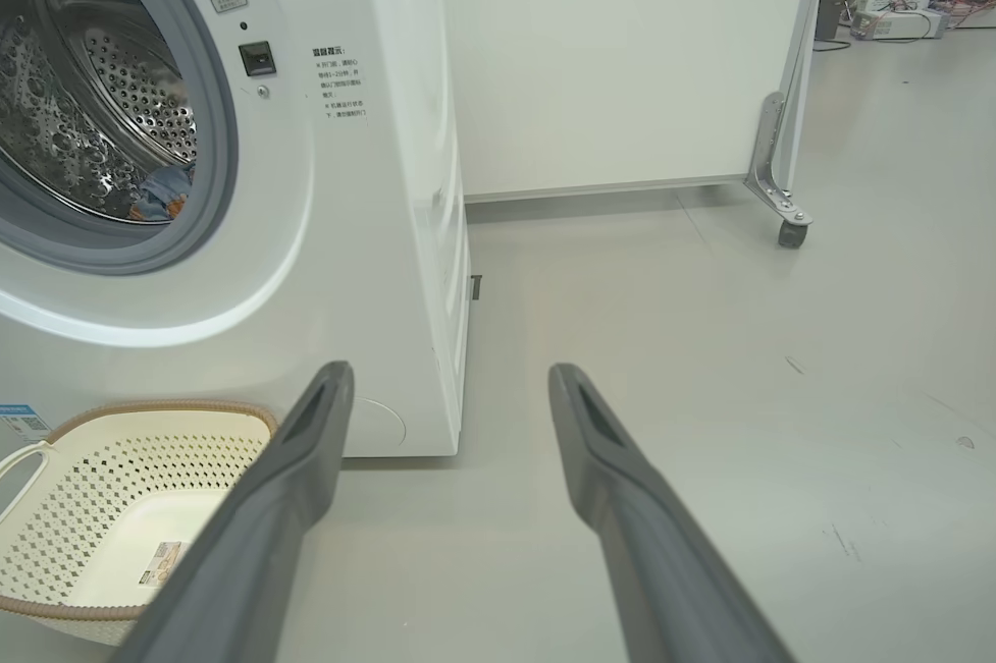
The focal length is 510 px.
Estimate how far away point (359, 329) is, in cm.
46.1
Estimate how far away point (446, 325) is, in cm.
51.9
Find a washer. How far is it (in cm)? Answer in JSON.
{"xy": [152, 140], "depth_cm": 70.2}
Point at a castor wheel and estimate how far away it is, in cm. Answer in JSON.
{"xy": [791, 238], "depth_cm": 86.3}
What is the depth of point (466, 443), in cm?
62.8
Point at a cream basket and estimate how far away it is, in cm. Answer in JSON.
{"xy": [148, 460], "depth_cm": 58.4}
